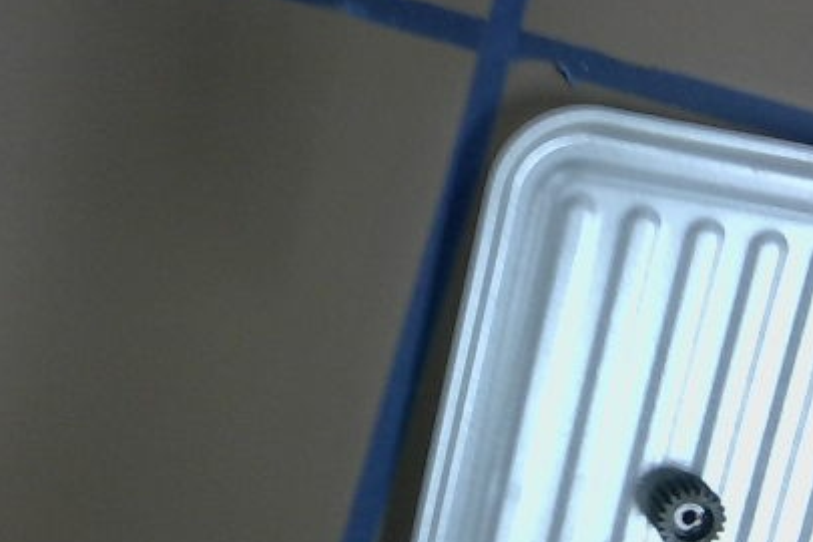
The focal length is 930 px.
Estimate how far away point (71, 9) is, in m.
0.267
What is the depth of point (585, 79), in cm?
27.6
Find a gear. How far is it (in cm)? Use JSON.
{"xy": [687, 512], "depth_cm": 29.0}
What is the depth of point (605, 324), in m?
0.286
